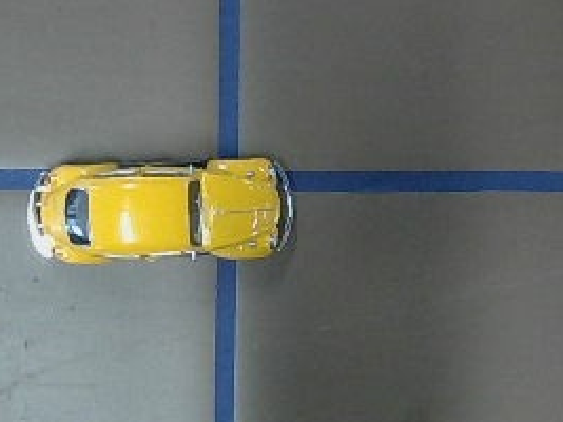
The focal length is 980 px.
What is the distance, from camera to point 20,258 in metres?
0.480

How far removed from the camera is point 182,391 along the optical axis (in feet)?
1.608

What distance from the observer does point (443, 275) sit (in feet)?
1.624

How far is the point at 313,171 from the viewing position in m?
0.488

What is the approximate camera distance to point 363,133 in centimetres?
48.8

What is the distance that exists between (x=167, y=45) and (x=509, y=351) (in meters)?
0.228

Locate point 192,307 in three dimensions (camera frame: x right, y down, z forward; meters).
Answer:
(-0.044, 0.048, 0.488)

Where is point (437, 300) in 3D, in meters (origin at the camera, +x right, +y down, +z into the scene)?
(0.078, 0.045, 0.496)

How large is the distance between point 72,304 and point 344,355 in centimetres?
14.0

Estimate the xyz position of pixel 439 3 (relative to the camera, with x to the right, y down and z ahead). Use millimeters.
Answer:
(74, -97, 486)

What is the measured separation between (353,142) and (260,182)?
0.180 feet

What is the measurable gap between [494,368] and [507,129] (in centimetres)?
11.8

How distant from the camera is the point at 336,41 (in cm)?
48.4

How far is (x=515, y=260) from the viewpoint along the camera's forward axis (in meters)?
0.497

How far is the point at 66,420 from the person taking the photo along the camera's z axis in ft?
1.596

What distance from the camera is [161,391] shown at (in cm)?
48.9

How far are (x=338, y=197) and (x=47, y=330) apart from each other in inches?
6.30
